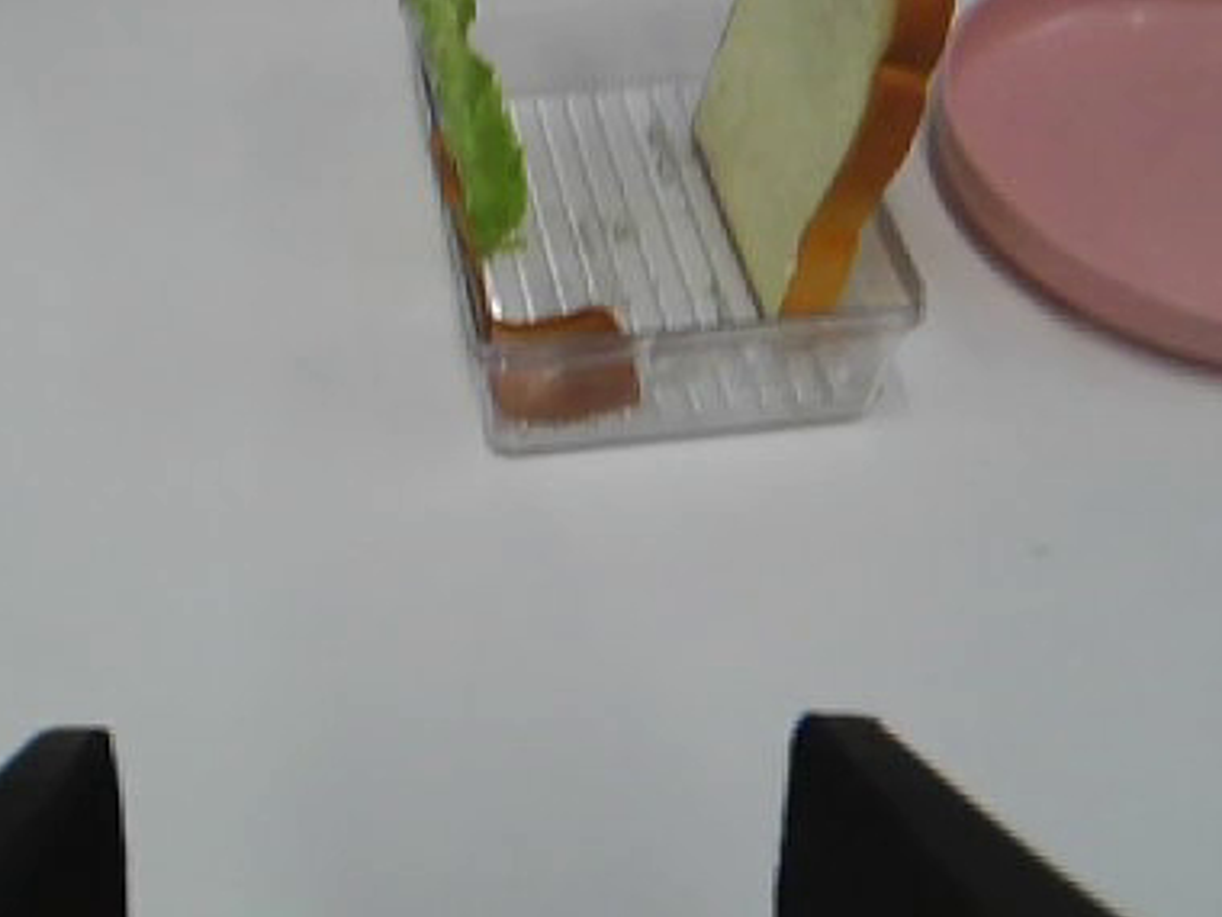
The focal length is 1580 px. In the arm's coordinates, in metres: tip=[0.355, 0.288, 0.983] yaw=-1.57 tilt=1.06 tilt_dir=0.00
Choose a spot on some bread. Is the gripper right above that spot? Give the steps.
Bread: pixel (840, 17)
Where the gripper would land: below the image
Offset right in the image ≈ 0.119 m
Offset up in the image ≈ 0.330 m
Image right, in the arm's axes = (cos(yaw), sin(yaw)) = (cos(-1.57), sin(-1.57)) = (0.001, -1.000)
Image up, in the arm's axes = (-sin(yaw), cos(yaw)) = (1.000, 0.001)
Move = offset right × image right + offset up × image up = 0.119 × (0.001, -1.000) + 0.330 × (1.000, 0.001) = (0.330, -0.119) m
Target = tip + move = (0.355, 0.288) + (0.330, -0.119) = (0.685, 0.169) m
Length of the move = √(0.330² + (-0.119)²) = 0.351 m
Lined up (within 0.02 m)? 0.351 ≥ 0.02, so no
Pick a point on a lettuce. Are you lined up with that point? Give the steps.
Lettuce: pixel (474, 123)
Where the gripper would land: below the image
Offset right in the image ≈ 0.014 m
Offset up in the image ≈ 0.338 m
Image right, in the arm's axes = (cos(yaw), sin(yaw)) = (cos(-1.57), sin(-1.57)) = (0.001, -1.000)
Image up, in the arm's axes = (-sin(yaw), cos(yaw)) = (1.000, 0.001)
Move = offset right × image right + offset up × image up = 0.014 × (0.001, -1.000) + 0.338 × (1.000, 0.001) = (0.338, -0.014) m
Target = tip + move = (0.355, 0.288) + (0.338, -0.014) = (0.693, 0.274) m
Length of the move = √(0.338² + (-0.014)²) = 0.338 m
Lined up (within 0.02 m)? 0.338 ≥ 0.02, so no
